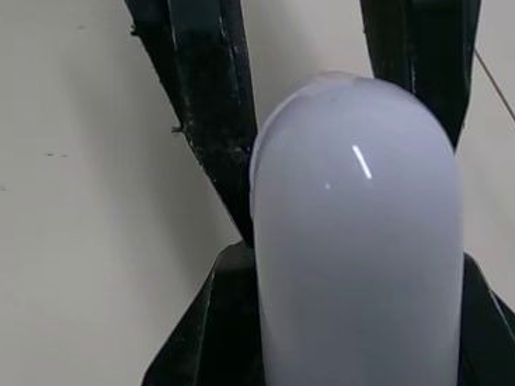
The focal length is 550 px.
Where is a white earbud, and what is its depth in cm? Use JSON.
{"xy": [357, 190], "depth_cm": 5.5}
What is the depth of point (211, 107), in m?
0.073
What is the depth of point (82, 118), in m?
0.181
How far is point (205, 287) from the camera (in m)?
0.074
